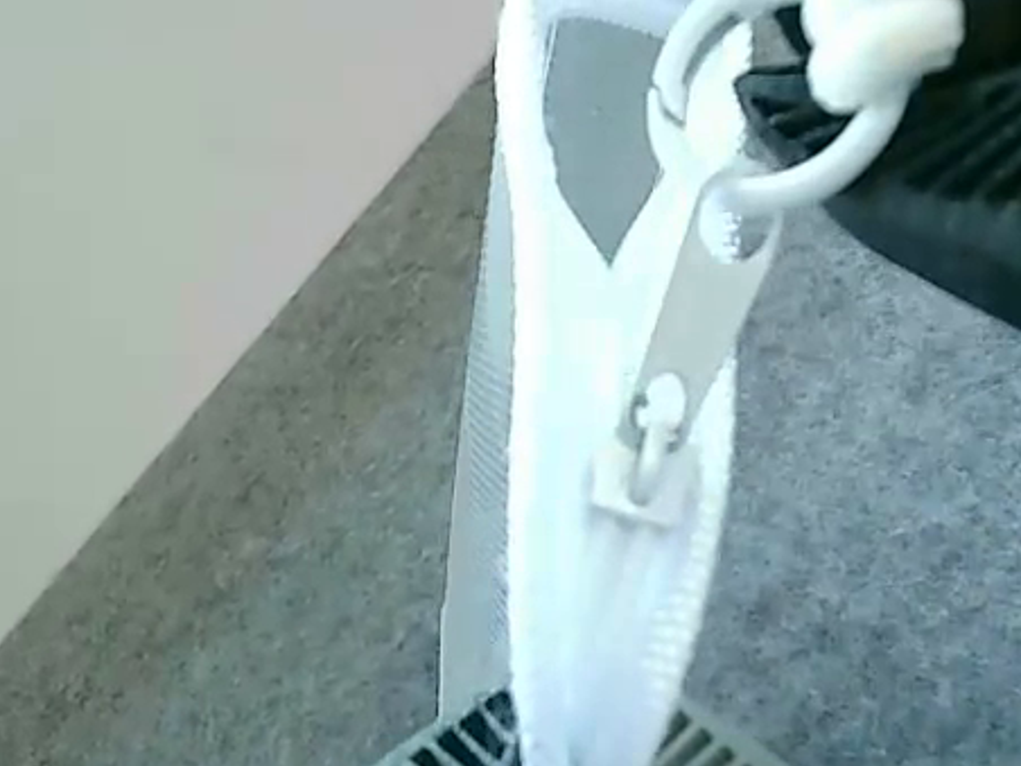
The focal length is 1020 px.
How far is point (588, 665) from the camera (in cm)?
10.8
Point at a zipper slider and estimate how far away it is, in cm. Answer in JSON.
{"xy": [649, 473], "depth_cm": 10.9}
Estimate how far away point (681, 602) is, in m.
0.110
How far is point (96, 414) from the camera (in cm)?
42.6
